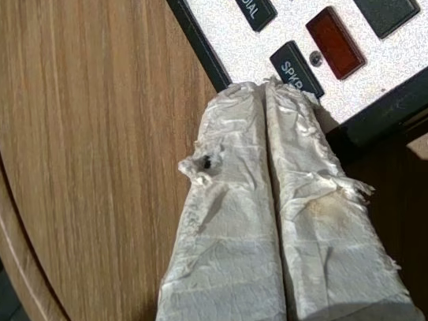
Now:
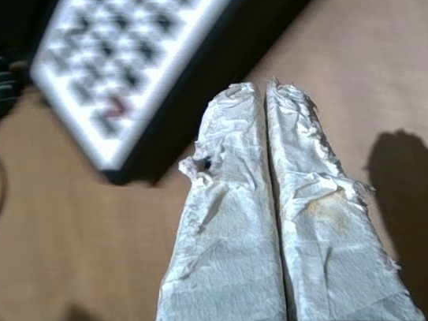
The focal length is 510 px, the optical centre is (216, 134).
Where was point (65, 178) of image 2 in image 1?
[173, 123]
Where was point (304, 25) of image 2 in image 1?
out of view
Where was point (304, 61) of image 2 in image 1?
out of view
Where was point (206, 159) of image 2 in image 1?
on the gripper
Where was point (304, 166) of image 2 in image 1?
on the gripper
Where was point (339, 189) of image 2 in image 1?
on the gripper
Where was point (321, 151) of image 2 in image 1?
on the gripper
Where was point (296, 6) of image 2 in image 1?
out of view
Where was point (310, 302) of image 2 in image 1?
on the gripper
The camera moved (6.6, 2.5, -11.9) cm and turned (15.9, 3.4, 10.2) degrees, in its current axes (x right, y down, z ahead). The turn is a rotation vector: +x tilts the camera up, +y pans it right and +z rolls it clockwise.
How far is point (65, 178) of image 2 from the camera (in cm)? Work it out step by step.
Same point in image 1: (173, 123)
Lens distortion: small
Corrected for the turn = (173, 123) rotated by (-15.9, -3.4, -10.2) degrees = (152, 278)
Parallax in y = 278 - 178 = 100 px
Pixels from centre = 278 - 134 = 144 px
Depth = (focal length · move down - pixels from centre · move ahead) / parallax = (510 · 2.5 - 144 · (-11.9)) / 100 = (1275 - (-1713.6)) / 100 = 2988.6 / 100 = 29.9 cm
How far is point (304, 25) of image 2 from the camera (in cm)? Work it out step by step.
Same point in image 1: out of view, so can't triangulate
Depth by eye ≈ 23.0 cm
